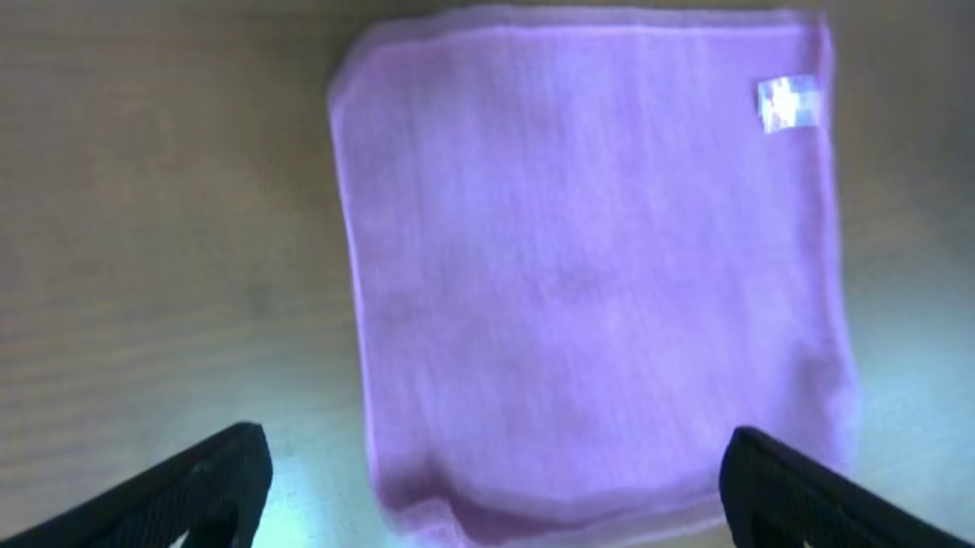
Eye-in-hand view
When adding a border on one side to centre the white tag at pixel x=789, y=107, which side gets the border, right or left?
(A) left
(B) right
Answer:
B
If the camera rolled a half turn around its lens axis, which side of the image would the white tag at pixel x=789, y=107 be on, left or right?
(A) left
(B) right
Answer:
A
